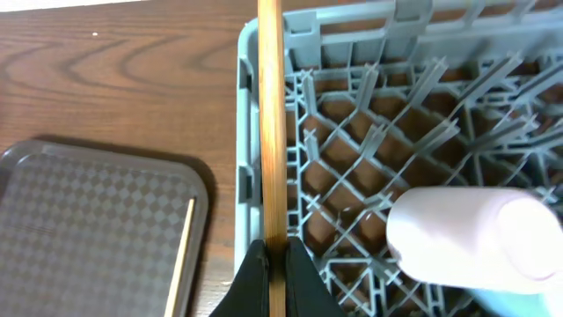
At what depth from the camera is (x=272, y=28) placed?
86 millimetres

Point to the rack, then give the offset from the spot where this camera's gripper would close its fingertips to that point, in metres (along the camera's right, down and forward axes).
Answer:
(378, 141), offset (0.082, -0.048, 0.139)

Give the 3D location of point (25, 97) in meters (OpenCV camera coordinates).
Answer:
(-0.361, -0.085, 0.403)

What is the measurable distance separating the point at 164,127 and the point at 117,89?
95mm

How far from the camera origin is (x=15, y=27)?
0.436 metres

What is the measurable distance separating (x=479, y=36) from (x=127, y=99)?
0.405 meters

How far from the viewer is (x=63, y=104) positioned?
0.390 m

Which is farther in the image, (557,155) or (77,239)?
(77,239)

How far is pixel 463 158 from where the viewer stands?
280 millimetres

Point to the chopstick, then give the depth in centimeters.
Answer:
[271, 132], 8.5 centimeters

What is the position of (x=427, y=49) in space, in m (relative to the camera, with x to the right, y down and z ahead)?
(0.150, -0.108, 0.286)

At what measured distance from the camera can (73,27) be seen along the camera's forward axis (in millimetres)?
418

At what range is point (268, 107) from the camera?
3.36 inches

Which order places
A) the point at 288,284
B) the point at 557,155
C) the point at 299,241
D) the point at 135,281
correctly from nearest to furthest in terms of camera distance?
the point at 288,284 < the point at 299,241 < the point at 557,155 < the point at 135,281

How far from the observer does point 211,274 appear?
30.9 centimetres

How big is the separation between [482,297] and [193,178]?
291 millimetres

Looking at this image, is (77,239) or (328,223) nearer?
(328,223)

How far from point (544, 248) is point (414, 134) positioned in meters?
0.167

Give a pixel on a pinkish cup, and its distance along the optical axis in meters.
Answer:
[475,238], 0.158 meters

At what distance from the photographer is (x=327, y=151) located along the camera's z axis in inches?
12.43
